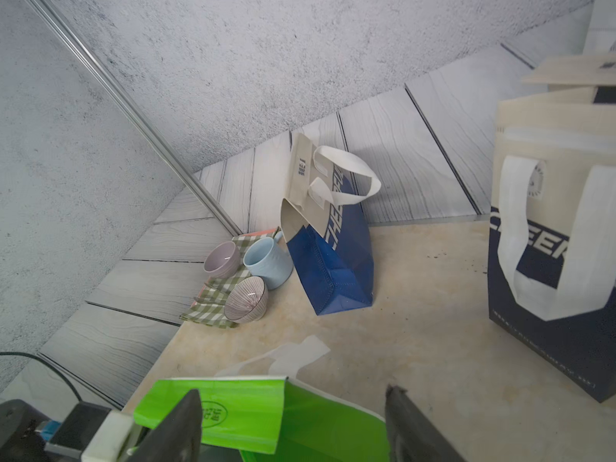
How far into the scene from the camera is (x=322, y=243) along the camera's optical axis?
43.0 centimetres

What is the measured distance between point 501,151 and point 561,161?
0.044 metres

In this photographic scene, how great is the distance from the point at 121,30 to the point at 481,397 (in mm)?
879

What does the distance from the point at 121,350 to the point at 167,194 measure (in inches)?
16.40

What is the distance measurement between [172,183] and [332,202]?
58.9 centimetres

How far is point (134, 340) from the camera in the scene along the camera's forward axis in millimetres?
667

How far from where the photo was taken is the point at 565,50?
325mm

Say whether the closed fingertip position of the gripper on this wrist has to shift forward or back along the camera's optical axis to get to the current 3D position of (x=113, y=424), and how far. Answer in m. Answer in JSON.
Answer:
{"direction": "forward", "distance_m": 0.079}

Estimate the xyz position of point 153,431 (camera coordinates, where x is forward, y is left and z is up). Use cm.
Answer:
(6.6, 4.3, -5.1)

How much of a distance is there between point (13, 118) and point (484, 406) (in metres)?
0.955

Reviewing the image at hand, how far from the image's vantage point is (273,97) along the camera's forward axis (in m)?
0.531

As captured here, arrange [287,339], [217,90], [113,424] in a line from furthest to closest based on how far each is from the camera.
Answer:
[217,90], [287,339], [113,424]

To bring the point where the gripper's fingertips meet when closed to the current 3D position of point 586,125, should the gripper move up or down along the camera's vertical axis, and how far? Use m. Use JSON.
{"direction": "up", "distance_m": 0.114}

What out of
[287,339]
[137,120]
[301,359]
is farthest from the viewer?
[137,120]

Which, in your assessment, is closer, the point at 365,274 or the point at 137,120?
the point at 365,274

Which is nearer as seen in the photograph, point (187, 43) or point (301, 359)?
point (301, 359)

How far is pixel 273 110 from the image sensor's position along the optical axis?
0.547 metres

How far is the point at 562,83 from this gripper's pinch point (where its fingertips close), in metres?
0.249

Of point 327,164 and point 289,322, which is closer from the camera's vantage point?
point 327,164

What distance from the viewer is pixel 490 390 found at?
314 millimetres

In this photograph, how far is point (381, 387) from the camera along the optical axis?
36.8 centimetres

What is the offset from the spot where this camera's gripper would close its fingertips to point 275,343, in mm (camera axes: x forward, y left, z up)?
(414, 63, -156)

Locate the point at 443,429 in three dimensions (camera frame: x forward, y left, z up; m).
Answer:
(0.308, -0.163, -0.223)

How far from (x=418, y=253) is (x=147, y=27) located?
683 millimetres

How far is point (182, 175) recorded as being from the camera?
77.5 centimetres

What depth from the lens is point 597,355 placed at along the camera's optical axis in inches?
9.13

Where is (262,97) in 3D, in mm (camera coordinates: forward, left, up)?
(538, 95, 252)
